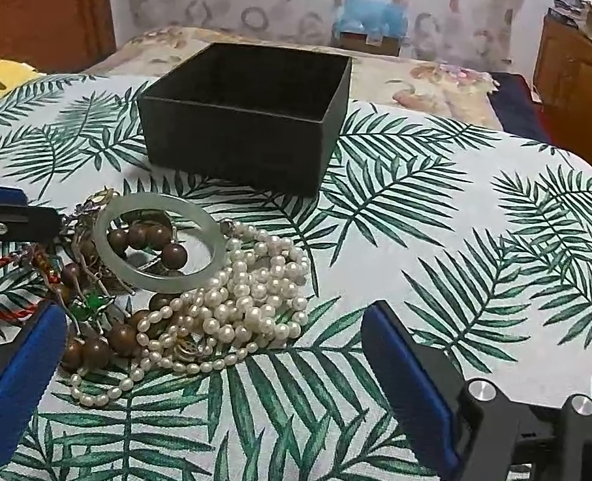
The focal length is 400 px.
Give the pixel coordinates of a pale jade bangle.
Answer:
(159,241)

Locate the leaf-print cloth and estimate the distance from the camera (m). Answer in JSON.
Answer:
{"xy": [445, 254], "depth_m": 0.232}

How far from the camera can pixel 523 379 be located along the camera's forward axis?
0.567 ft

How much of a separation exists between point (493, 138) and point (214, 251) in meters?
0.28

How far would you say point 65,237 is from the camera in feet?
0.73

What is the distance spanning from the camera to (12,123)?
12.87 inches

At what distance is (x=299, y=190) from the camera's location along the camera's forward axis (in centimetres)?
26.0

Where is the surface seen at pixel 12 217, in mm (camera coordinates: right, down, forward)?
(-133, -9, 156)

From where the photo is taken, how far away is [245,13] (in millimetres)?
1928

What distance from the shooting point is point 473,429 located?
7.0cm

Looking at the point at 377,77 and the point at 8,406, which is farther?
the point at 377,77

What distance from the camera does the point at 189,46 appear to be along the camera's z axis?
1259mm

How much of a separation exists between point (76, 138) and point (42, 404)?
245 millimetres

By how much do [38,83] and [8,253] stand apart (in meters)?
0.32

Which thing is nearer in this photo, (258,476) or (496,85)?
(258,476)

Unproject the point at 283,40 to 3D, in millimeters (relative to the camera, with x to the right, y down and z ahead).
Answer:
(-34, -1086, 2010)

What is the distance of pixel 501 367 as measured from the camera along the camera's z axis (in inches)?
7.03

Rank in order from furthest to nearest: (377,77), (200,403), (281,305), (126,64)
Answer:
(377,77) > (126,64) > (281,305) > (200,403)

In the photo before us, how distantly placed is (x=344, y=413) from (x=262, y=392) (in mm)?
37
